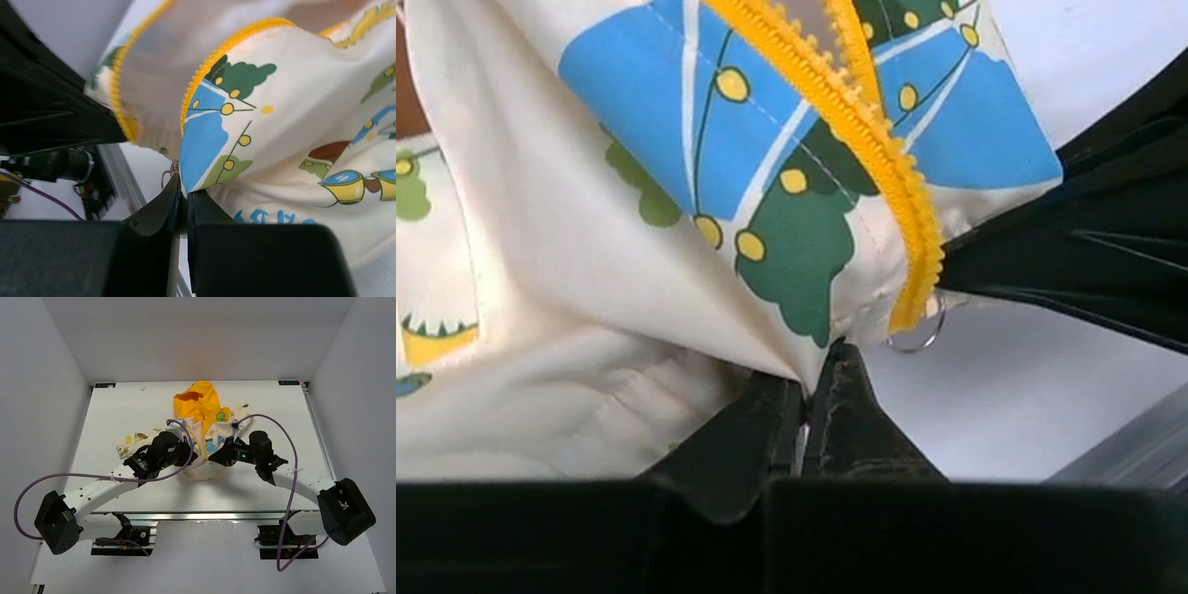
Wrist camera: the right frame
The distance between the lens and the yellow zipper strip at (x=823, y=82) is 12.4 cm.
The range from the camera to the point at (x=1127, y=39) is 40.6 cm.
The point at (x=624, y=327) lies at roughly 14.4 cm from the camera.
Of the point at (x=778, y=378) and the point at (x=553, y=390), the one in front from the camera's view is the point at (x=778, y=378).
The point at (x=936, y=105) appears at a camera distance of 16.6 cm.
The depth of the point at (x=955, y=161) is 16.8 cm.
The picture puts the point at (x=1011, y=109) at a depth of 17.4 cm.
